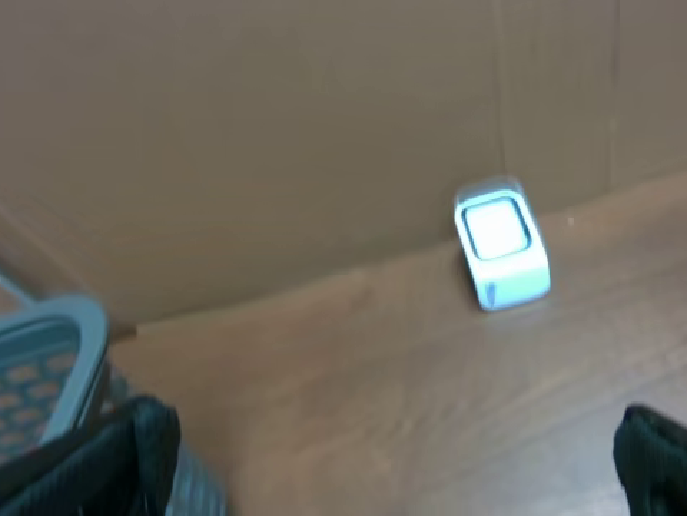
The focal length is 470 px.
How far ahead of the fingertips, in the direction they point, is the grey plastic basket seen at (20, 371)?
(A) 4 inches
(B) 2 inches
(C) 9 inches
C
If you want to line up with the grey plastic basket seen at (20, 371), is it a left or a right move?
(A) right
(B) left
B
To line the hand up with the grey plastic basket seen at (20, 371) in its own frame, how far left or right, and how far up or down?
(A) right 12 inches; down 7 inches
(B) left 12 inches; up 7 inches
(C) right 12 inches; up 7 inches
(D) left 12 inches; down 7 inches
D
